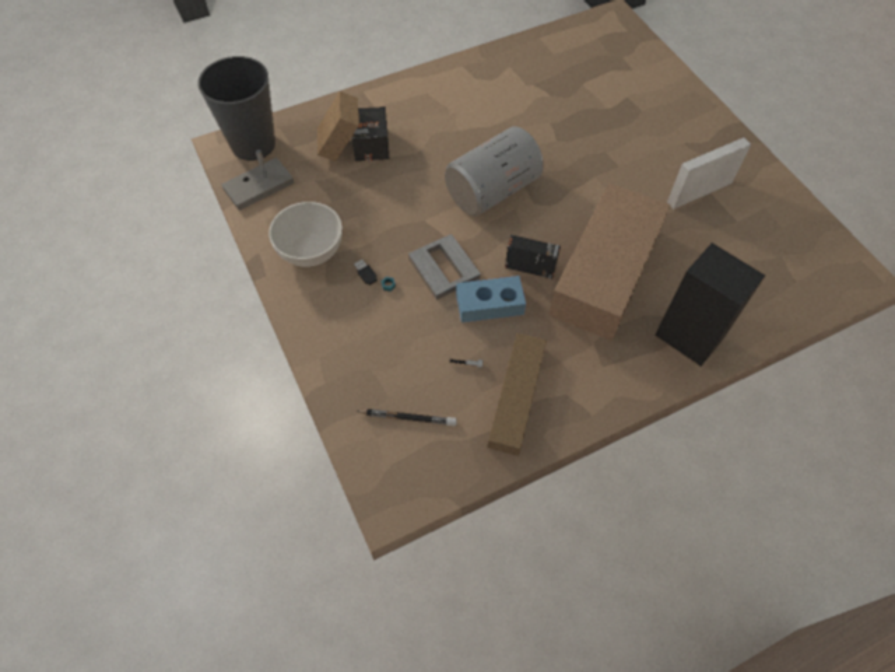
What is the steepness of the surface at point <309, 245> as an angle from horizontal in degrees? 0
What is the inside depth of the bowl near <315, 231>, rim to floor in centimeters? 4
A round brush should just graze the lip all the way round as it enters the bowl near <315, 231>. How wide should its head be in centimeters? 8
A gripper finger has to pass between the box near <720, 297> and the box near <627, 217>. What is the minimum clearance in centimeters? 4
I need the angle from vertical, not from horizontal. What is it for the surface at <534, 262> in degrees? 0
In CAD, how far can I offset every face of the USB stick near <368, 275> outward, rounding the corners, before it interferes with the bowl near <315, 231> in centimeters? 3
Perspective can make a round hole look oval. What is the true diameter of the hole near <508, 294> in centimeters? 2
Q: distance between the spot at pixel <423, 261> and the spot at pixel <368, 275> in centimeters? 7
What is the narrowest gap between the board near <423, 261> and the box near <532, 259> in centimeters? 3
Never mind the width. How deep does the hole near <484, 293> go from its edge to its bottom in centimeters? 2
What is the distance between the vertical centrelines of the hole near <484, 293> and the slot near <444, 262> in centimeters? 7
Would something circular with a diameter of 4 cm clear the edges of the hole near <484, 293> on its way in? No.
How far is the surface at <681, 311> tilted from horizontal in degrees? 90
